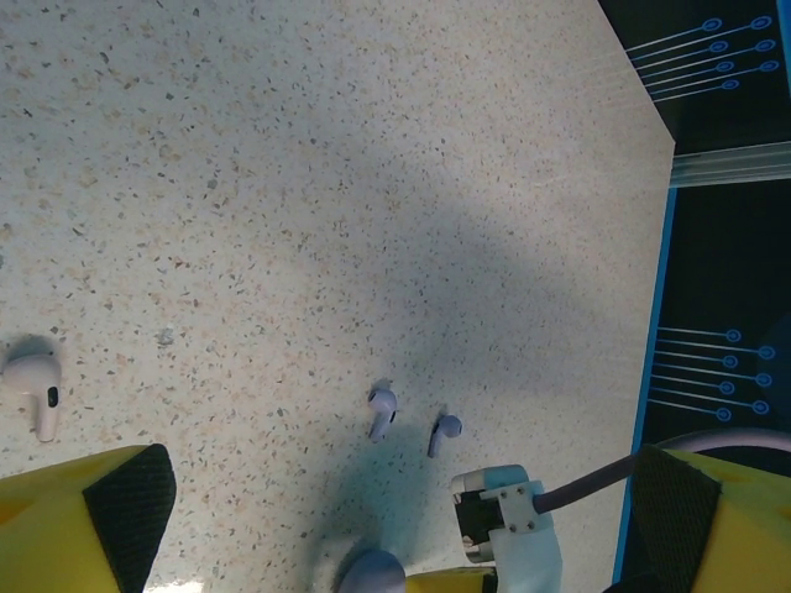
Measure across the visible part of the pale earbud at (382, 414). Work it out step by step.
Actual size ≈ 3.1 cm
Endpoints: (382, 389), (382, 439)
Size in the image = 439 - 389 = 50 px
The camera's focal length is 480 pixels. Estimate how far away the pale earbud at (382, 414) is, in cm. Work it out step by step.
Distance from the camera = focal length · actual size / size in the image = 480 · 3.1 / 50 = 29.8 cm
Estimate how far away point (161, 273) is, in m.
0.204
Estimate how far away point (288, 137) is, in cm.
24.4
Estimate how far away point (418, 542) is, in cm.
33.8
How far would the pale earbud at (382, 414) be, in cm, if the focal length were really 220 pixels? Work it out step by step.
Distance from the camera = focal length · actual size / size in the image = 220 · 3.1 / 50 = 13.6 cm
